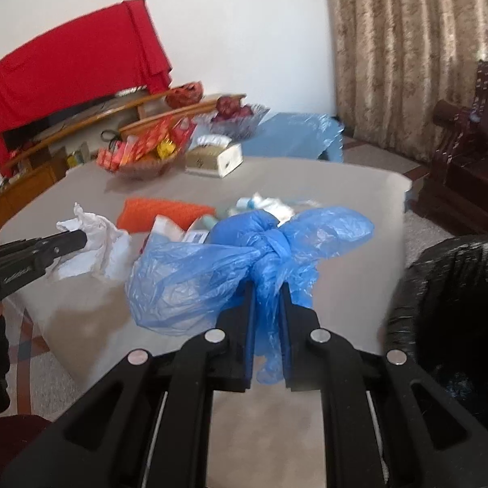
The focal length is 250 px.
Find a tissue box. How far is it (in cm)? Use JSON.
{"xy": [216, 161], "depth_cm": 53.1}
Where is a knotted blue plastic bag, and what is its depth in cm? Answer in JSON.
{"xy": [178, 287], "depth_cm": 12.1}
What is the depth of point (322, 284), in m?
0.284
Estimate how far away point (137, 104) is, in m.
1.143
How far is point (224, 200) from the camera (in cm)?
47.0
